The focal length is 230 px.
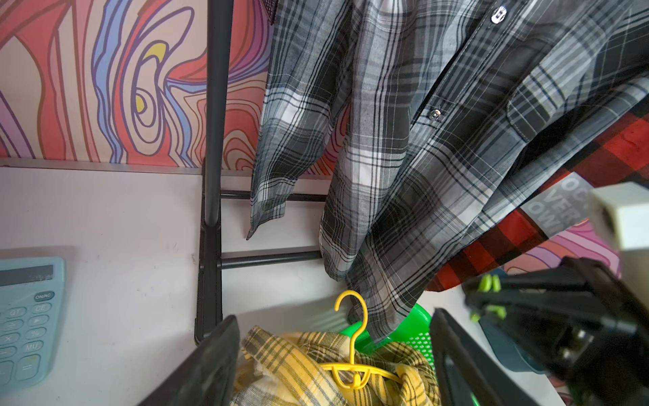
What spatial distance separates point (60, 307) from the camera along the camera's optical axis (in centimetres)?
31.0

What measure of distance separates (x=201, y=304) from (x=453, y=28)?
483 millimetres

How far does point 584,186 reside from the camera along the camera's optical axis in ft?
0.93

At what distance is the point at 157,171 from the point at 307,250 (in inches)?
14.85

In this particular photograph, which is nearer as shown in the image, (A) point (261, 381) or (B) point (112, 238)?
(A) point (261, 381)

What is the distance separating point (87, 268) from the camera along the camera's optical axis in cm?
35.6

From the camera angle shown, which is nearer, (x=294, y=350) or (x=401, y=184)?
(x=294, y=350)

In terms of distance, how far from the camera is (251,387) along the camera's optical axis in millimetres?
250

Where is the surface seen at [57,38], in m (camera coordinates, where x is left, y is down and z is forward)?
(0.398, -0.225, 0.336)

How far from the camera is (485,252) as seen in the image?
37.7cm

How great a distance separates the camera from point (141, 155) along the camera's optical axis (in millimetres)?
504

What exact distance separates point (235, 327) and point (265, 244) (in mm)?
420

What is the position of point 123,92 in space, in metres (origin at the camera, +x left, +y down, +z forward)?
(0.369, -0.184, 0.414)

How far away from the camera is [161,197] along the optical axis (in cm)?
47.2

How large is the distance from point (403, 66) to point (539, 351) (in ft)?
0.84

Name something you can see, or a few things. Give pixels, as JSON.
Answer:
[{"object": "calculator", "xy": [28, 317]}]

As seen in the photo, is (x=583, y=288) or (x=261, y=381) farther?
(x=261, y=381)

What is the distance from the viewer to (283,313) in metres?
0.43
